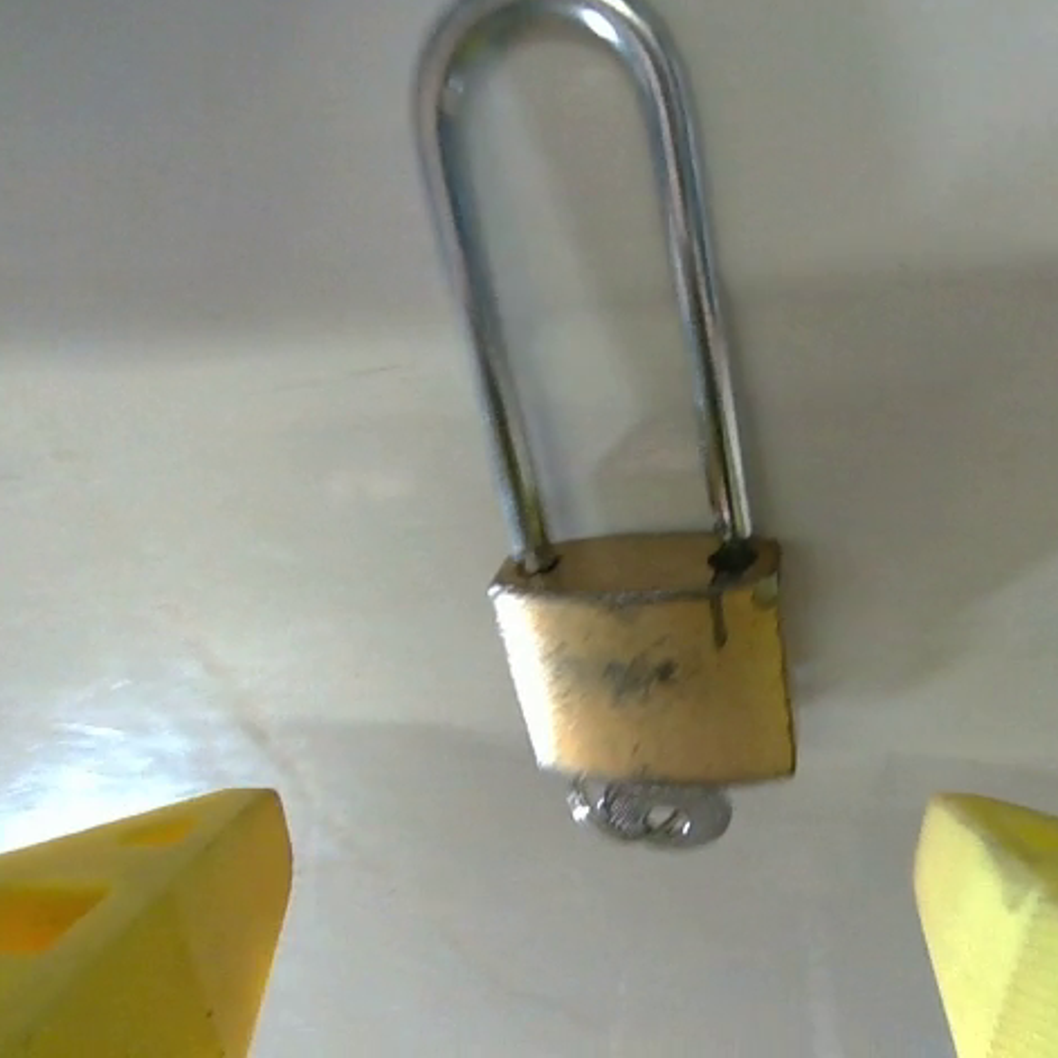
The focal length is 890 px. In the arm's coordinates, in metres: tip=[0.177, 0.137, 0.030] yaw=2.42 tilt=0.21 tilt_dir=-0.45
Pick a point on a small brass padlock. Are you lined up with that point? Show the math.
Small brass padlock: at (639, 636)
Where the gripper would land: (618, 786)
Gap right in the image ≈ 0.002 m
Gap up in the image ≈ 0.020 m
Image right, in the arm's axes = (cos(yaw), sin(yaw)) = (cos(2.42), sin(2.42)) = (-0.751, 0.661)
Image up, in the arm's axes = (-sin(yaw), cos(yaw)) = (-0.661, -0.751)
Move = gap right × image right + gap up × image up = 0.002 × (-0.751, 0.661) + 0.020 × (-0.661, -0.751) = (-0.015, -0.014) m
Goal = tip + move = (0.177, 0.137) + (-0.015, -0.014) = (0.162, 0.123) m
Length of the move = √((-0.015)² + (-0.014)²) = 0.021 m
Lined up (within 0.02 m)? 0.021 ≥ 0.02, so no
